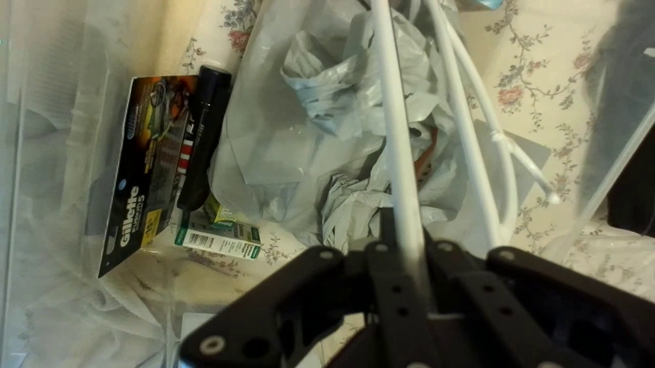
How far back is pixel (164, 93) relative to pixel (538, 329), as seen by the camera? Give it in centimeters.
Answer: Estimated 27.9 centimetres.
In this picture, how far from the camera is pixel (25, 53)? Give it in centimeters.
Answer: I'd estimate 30.6 centimetres.
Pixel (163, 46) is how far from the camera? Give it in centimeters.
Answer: Its depth is about 40.4 centimetres.
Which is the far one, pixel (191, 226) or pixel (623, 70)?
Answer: Looks like pixel (623, 70).
